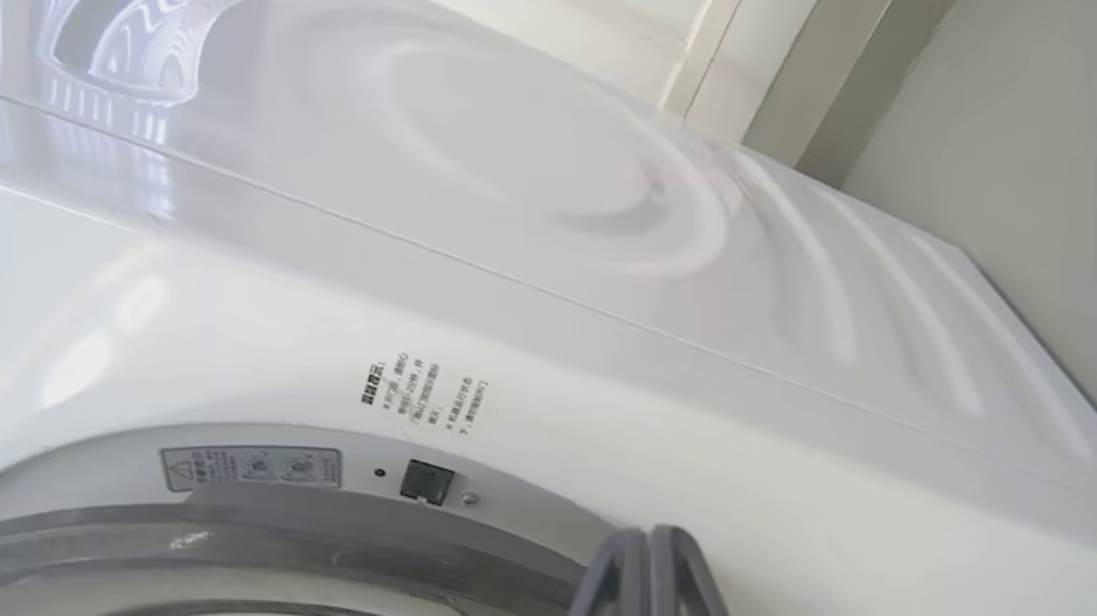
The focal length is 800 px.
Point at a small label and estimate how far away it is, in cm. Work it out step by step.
Location: (197, 463)
Edge pixels: (164, 469), (341, 465)
Apparent size = √((341 − 164)² + (469 − 465)²) = 177 px
True size ≈ 6.7 cm
Distance from the camera = focal length × true size / apparent size = 800 × 6.7 / 177 = 30.3 cm
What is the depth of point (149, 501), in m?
0.31
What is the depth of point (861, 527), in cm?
37.0
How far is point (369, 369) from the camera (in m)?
0.30
